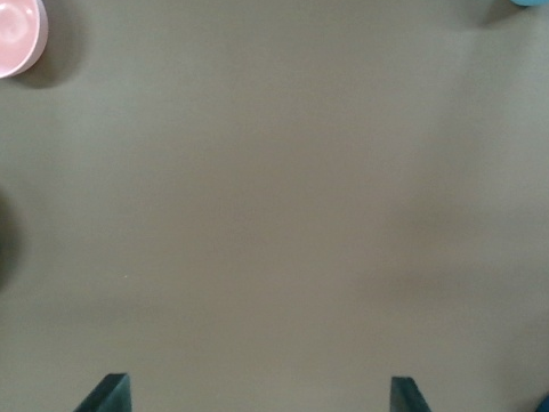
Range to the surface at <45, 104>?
58.1cm
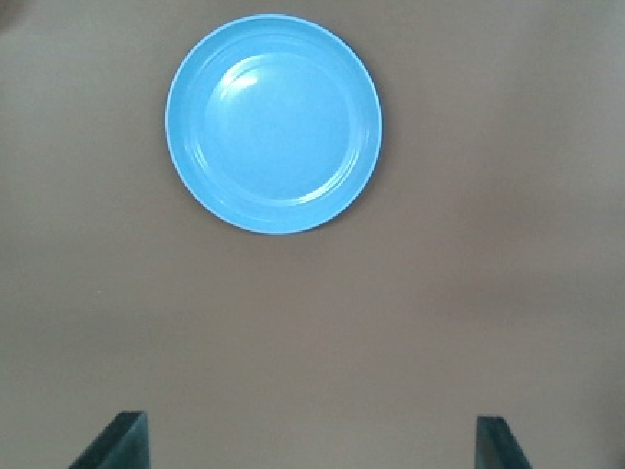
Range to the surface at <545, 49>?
49.4cm
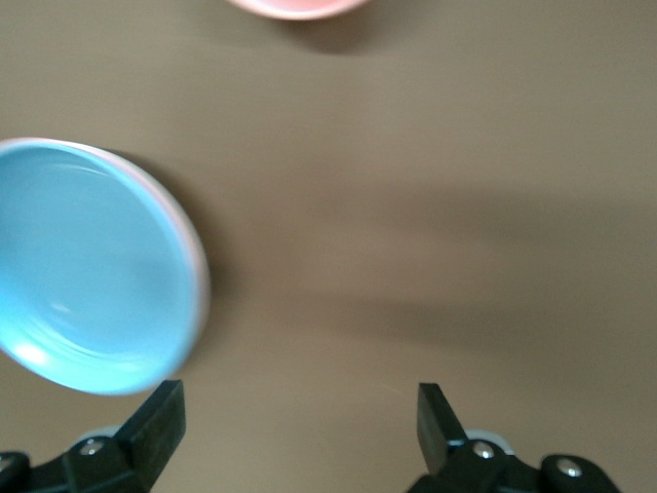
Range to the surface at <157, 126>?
28.9cm
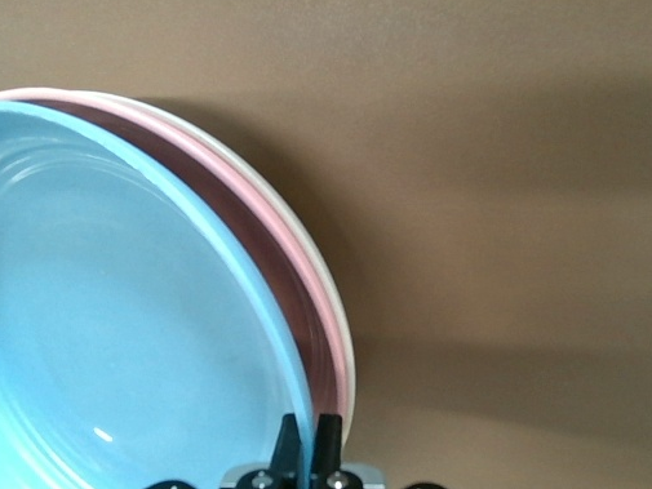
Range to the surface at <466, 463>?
20.1cm
